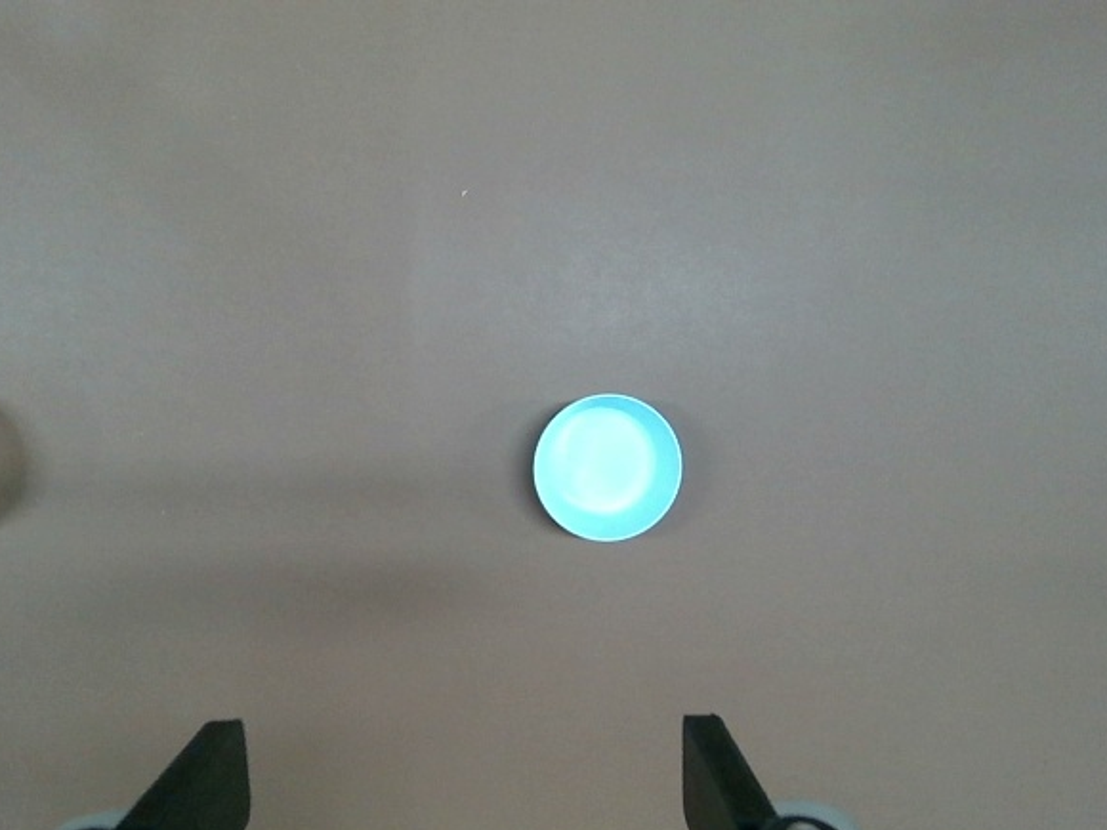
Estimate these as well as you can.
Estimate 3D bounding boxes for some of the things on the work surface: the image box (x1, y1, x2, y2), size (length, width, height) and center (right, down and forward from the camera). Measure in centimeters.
- light blue cup: [534, 393, 681, 542], [12.1, 11.9, 2.6], [4.6, 4.5, 63.2] cm

